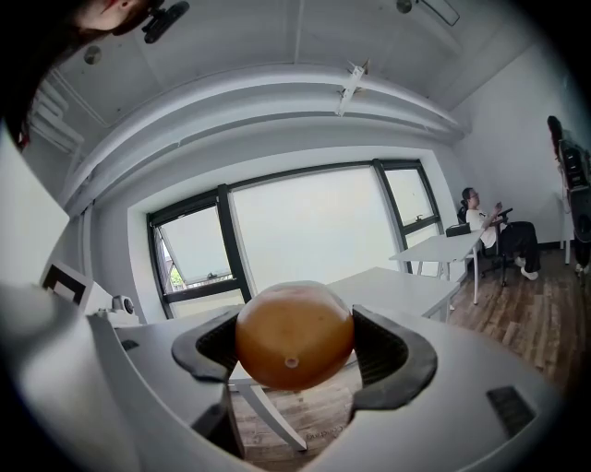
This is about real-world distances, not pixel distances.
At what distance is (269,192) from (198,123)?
0.799m

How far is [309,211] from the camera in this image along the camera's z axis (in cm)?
130.2

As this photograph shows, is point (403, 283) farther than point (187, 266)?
No

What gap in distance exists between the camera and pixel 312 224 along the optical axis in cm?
129.6

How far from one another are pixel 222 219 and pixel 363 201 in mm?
1396

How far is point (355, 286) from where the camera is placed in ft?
2.406

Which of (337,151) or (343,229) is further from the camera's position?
(343,229)

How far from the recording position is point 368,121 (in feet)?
3.341

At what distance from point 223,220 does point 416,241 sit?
7.107ft

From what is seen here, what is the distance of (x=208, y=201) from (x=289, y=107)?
102.4 cm

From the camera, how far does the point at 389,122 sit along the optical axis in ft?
3.362

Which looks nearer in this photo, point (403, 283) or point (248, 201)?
point (403, 283)

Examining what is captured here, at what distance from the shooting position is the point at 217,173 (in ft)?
3.148

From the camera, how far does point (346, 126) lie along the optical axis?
106.4cm

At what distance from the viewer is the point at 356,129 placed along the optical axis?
107.8 centimetres

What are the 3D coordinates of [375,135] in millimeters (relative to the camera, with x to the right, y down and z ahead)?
(775, -995, 1102)

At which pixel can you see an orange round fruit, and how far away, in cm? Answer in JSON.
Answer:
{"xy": [294, 335], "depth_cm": 6.0}

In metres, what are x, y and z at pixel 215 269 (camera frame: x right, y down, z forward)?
(-0.816, 0.336, 1.271)
